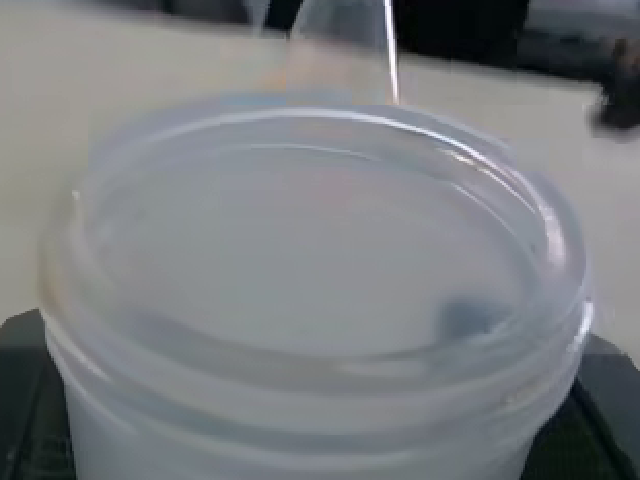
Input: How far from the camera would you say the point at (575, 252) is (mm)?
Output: The point at (575, 252) sits about 79 millimetres away.
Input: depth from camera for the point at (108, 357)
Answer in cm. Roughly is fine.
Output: 6 centimetres, roughly.
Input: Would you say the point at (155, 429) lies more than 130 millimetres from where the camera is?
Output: no
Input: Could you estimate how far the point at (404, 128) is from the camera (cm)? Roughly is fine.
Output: Around 9 centimetres.
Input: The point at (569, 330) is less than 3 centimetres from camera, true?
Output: no
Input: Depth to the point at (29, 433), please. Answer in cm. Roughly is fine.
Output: Roughly 6 centimetres.
